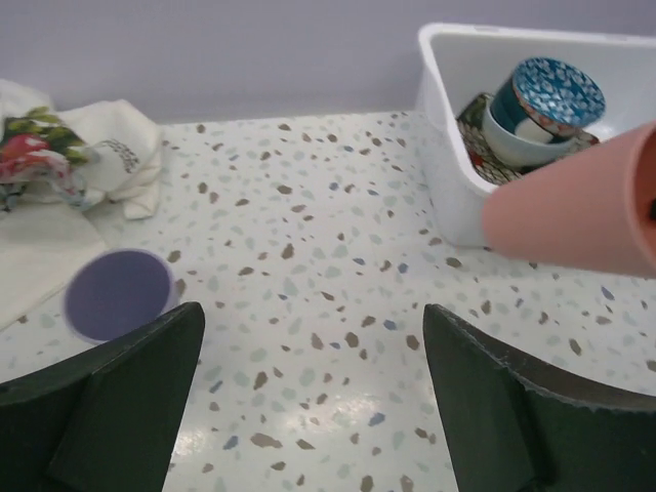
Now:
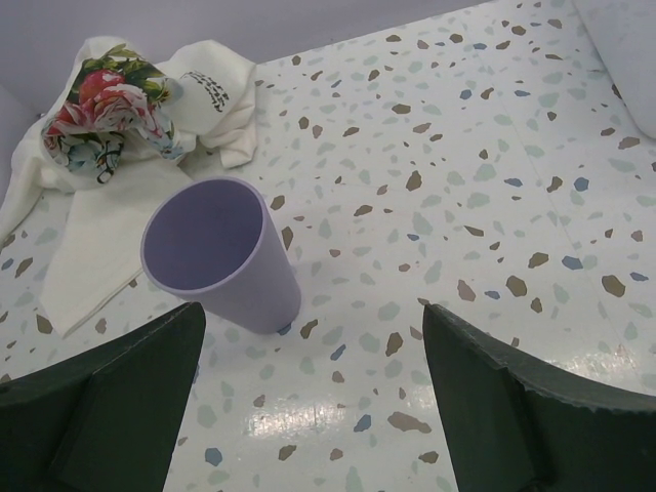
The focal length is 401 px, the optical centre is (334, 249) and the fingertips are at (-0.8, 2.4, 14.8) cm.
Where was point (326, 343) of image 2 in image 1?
[206, 379]
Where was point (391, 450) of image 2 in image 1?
[250, 462]
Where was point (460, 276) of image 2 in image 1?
[314, 330]
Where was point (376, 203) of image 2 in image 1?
[257, 266]
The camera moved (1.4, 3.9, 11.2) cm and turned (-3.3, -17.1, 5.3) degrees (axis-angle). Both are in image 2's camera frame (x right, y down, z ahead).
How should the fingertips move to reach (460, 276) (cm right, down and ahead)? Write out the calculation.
In image 1: (314, 330)
Lens distortion: small
Without the rotation = (314, 330) rotated by (3.3, 17.1, -5.3) degrees = (442, 304)
Shift in y = 304 - 276 = 28 px
Pixels from centre = 304 - 249 = 55 px
Depth = (focal length · move down - pixels from centre · move ahead) / shift = (401 · 3.9 - 55 · 11.2) / 28 = (1563.9 - 616) / 28 = 947.9 / 28 = 33.9 cm
Right of the camera = (x - centre x) · depth / focal length = (460 - 334) · 33.9 / 401 = 10.7 cm
Down from the camera = (y - centre y) · depth / focal length = (276 - 249) · 33.9 / 401 = 2.3 cm
From the fingertips = (right, down, depth) - fingertips = (10.7, 2.3, 33.9) - (-0.8, 2.4, 14.8) = (11.5, -0.1, 19.1) cm
Between the fingers? no
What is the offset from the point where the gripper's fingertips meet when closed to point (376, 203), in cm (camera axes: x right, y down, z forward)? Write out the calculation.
In image 1: (257, 266)
Lens distortion: small
Without the rotation = (257, 266) rotated by (3.3, 17.1, -5.3) degrees = (378, 244)
Shift in y = 244 - 203 = 41 px
Pixels from centre = 244 - 249 = -5 px
Depth = (focal length · move down - pixels from centre · move ahead) / shift = (401 · 3.9 - (-5) · 11.2) / 41 = (1563.9 - (-56)) / 41 = 1619.9 / 41 = 39.5 cm
Right of the camera = (x - centre x) · depth / focal length = (376 - 334) · 39.5 / 401 = 4.1 cm
Down from the camera = (y - centre y) · depth / focal length = (203 - 249) · 39.5 / 401 = -4.5 cm
From the fingertips = (right, down, depth) - fingertips = (4.1, -4.5, 39.5) - (-0.8, 2.4, 14.8) = (4.9, -6.9, 24.7) cm
Between the fingers? no
